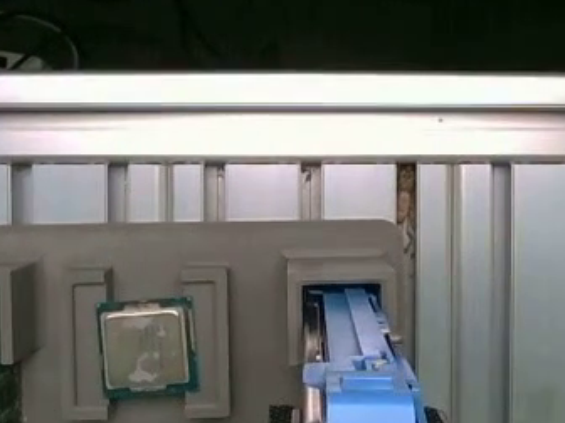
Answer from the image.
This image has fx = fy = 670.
Prompt: If the camera panned right, would the processor's distance from the centre of the view grow?
Response: yes

Prompt: To find the processor in a copy of this photo rotated 180 degrees, should you look on the left or right?
Response: right

Prompt: In a camera frame with z pointing forward, is the z-offset from the disk to the processor positive or negative?
Response: positive

Prompt: If the gripper traveled in a straight line from the camera to each object, which trip would be longer, the processor or the disk?
Response: the processor

